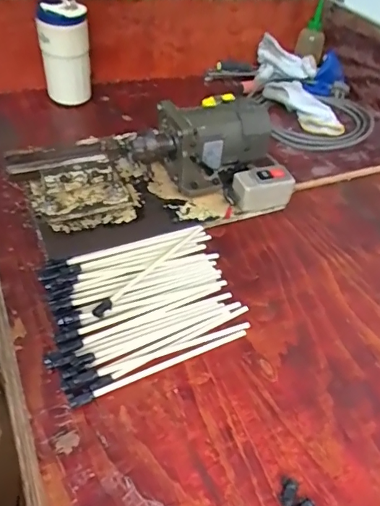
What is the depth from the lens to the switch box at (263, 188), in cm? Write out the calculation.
Edge pixels: (232, 188), (294, 188)
Actual span across the view ≈ 9.2 cm
Span in the image = 294 - 232 = 62 px
Focal length ≈ 460 px
Distance = focal length * actual span / span in the image = 460 * 9.2 / 62 = 68.3 cm
